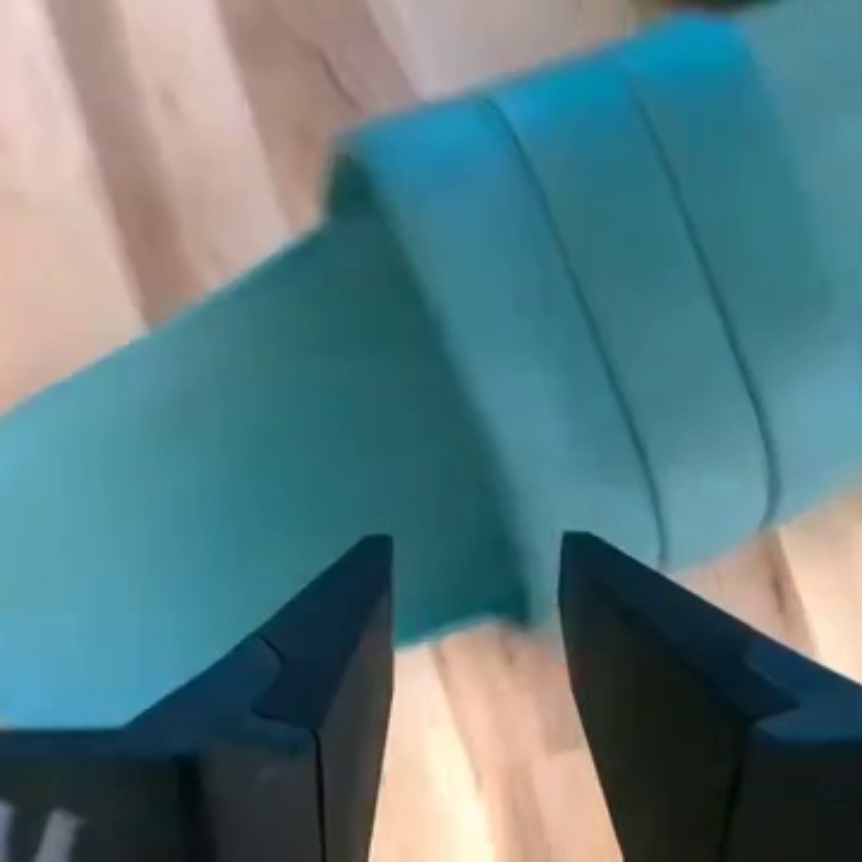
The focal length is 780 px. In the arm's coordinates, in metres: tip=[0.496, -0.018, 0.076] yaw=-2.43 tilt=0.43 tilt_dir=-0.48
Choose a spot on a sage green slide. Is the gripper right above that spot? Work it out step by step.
Sage green slide: pixel (623, 312)
Going straight down, the gripper lands at: (513, 523)
Gap right in the image ≈ 0.022 m
Gap up in the image ≈ 0.043 m
Image right, in the arm's axes = (cos(yaw), sin(yaw)) = (cos(-2.43), sin(-2.43)) = (-0.757, -0.653)
Image up, in the arm's axes = (-sin(yaw), cos(yaw)) = (0.653, -0.757)
Move = gap right * image right + gap up * image up = 0.022 * (-0.757, -0.653) + 0.043 * (0.653, -0.757) = (0.011, -0.047) m
Target = tip + move = (0.496, -0.018) + (0.011, -0.047) = (0.507, -0.065) m
Length of the move = sqrt(0.011^2 + (-0.047)^2) = 0.048 m
Lined up (within 0.02 m)? 0.048 >= 0.02, so no
